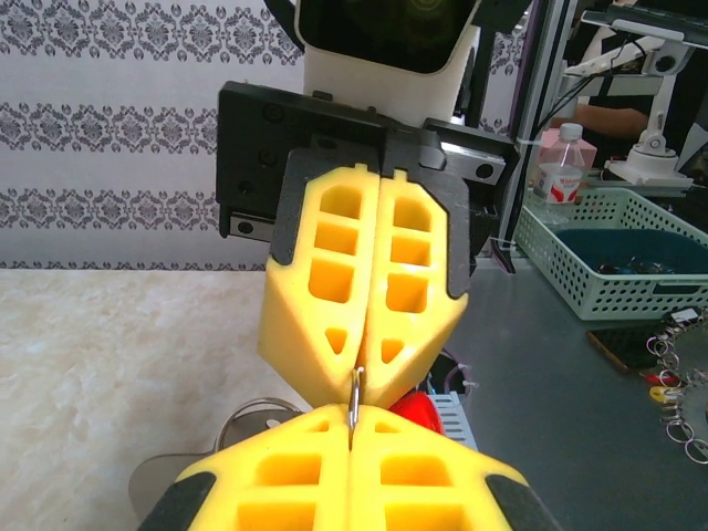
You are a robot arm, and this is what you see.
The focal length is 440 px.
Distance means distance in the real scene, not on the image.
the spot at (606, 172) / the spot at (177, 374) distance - 119.7cm.
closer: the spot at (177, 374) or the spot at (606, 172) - The spot at (177, 374).
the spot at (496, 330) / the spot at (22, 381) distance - 58.5cm.
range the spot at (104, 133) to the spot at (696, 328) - 86.7cm.
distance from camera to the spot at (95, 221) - 72.6cm.
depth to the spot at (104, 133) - 65.6cm.
